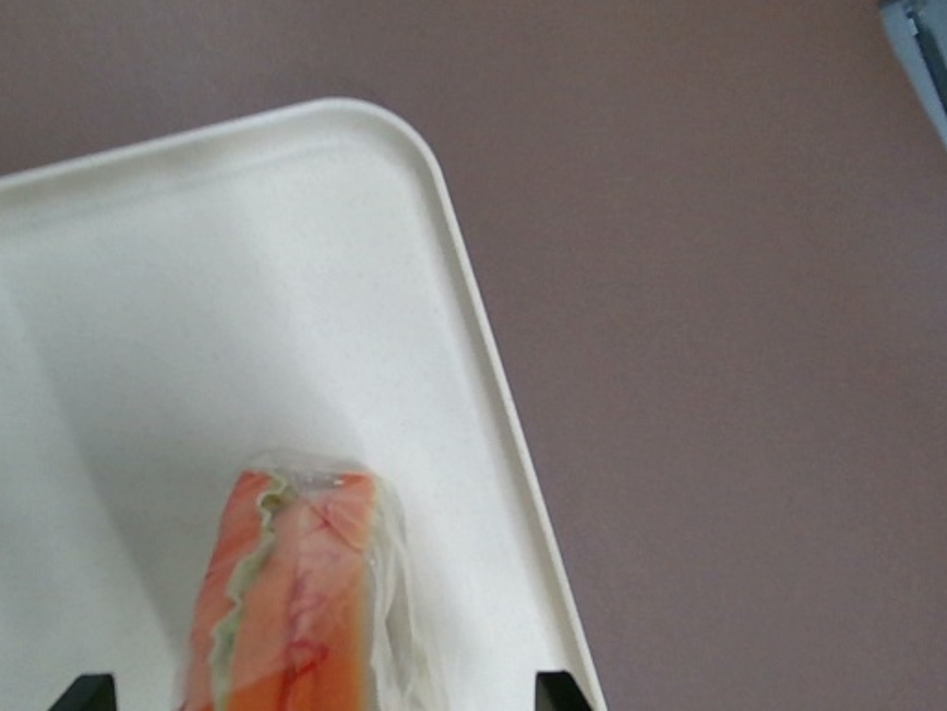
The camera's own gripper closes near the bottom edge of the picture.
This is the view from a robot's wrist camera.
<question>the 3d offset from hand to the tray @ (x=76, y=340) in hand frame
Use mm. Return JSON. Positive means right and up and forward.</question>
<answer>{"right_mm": -89, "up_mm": 74, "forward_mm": 86}</answer>
